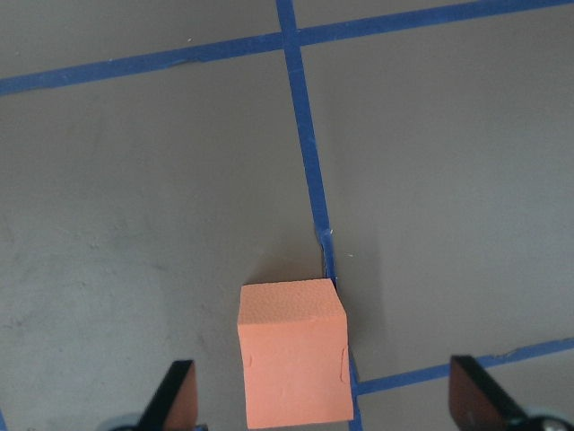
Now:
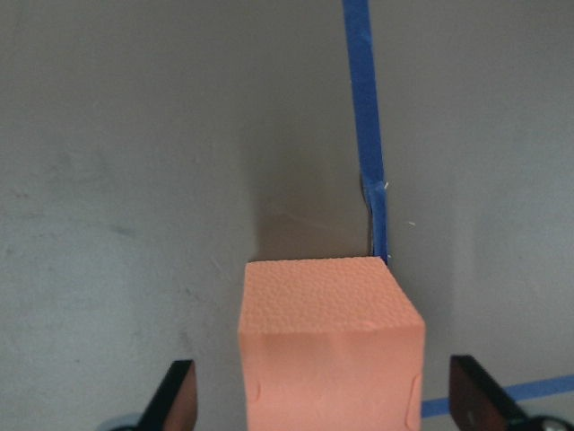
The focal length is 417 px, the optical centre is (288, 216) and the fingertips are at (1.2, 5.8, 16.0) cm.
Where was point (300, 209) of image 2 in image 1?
[276, 249]
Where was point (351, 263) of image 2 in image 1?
[310, 283]
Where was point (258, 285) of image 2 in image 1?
[249, 298]
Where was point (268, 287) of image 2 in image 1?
[255, 300]
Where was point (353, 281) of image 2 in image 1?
[309, 294]
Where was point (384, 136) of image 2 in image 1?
[328, 200]
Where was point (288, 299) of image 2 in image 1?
[267, 306]
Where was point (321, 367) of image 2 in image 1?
[287, 344]
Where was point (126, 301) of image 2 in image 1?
[161, 315]
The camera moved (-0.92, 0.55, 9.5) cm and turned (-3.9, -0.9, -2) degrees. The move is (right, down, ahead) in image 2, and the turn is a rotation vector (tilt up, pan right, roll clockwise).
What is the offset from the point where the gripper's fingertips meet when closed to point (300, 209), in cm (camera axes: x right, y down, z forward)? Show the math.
Same point in image 1: (276, 249)
Lens distortion: small
Without the rotation = (276, 249) rotated by (3.9, 0.9, 2) degrees = (282, 220)
Shift in x = 282 - 300 = -18 px
Pixels from centre = 282 - 288 = -6 px
Depth = (focal length * move right - pixels from centre * move ahead) / shift = (417 * (-0.92) - (-6) * 9.5) / (-18) = (-383.64 - (-57)) / (-18) = -326.64 / (-18) = 18.1 cm
Right of the camera = (x - centre x) * depth / focal length = (300 - 288) * 18.1 / 417 = 0.5 cm
Down from the camera = (y - centre y) * depth / focal length = (209 - 216) * 18.1 / 417 = -0.3 cm
From the fingertips = (right, down, depth) - fingertips = (0.5, -0.3, 18.1) - (1.2, 5.8, 16.0) = (-0.7, -6.1, 2.1) cm
Would closing now pinch that exact spot? no
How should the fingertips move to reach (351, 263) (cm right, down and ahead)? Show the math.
Same point in image 1: (310, 283)
Lens distortion: small
Without the rotation = (310, 283) rotated by (3.9, 0.9, 2) degrees = (315, 255)
Shift in x = 315 - 351 = -36 px
Pixels from centre = 315 - 288 = 27 px
Depth = (focal length * move right - pixels from centre * move ahead) / shift = (417 * (-0.92) - 27 * 9.5) / (-36) = (-383.64 - 256.5) / (-36) = -640.14 / (-36) = 17.8 cm
Right of the camera = (x - centre x) * depth / focal length = (351 - 288) * 17.8 / 417 = 2.7 cm
Down from the camera = (y - centre y) * depth / focal length = (263 - 216) * 17.8 / 417 = 2.0 cm
From the fingertips = (right, down, depth) - fingertips = (2.7, 2.0, 17.8) - (1.2, 5.8, 16.0) = (1.5, -3.8, 1.8) cm
Would closing now pinch that exact spot? no
